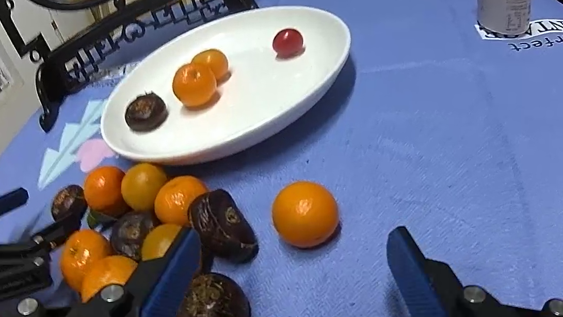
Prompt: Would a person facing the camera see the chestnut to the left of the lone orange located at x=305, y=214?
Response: No

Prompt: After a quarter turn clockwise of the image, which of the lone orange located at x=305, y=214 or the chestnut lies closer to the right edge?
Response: The lone orange

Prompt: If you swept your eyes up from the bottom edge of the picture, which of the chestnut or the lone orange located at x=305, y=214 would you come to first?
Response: The chestnut

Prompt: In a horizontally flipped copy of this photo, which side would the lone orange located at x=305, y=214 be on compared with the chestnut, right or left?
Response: Left

